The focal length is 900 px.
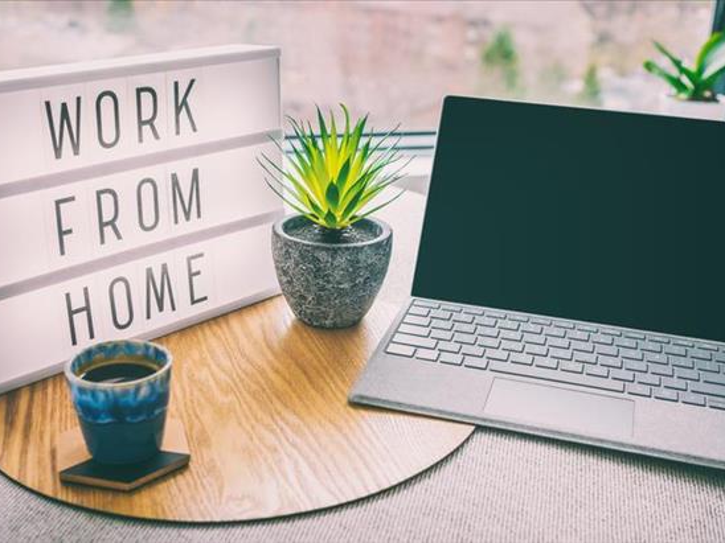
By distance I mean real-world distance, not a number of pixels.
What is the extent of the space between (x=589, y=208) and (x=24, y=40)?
0.86m

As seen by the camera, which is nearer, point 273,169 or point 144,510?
point 144,510

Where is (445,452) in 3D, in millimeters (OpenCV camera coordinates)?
(67, 147, 728)

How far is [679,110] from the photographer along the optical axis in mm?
1445

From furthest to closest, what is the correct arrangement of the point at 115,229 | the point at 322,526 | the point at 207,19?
1. the point at 207,19
2. the point at 115,229
3. the point at 322,526

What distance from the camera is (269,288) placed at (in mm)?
1022

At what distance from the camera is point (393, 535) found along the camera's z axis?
2.09 ft

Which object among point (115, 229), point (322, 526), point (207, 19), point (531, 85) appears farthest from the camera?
point (531, 85)

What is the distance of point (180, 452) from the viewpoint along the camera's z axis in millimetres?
708

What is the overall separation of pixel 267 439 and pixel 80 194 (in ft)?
0.95

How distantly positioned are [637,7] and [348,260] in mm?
1116

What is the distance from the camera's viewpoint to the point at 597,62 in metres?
1.74

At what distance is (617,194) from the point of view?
3.12 ft

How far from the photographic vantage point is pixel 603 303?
94cm

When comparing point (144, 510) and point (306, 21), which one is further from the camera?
point (306, 21)

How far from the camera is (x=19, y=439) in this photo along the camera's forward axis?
0.73m

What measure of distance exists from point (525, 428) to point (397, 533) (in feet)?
0.57

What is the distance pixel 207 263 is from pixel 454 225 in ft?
0.89

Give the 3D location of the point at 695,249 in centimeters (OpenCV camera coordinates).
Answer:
(34, -2, 93)

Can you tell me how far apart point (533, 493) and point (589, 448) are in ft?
0.27

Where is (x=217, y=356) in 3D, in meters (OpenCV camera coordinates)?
(-0.14, 0.08, 0.88)

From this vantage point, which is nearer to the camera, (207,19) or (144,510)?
(144,510)

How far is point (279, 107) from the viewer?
980 mm
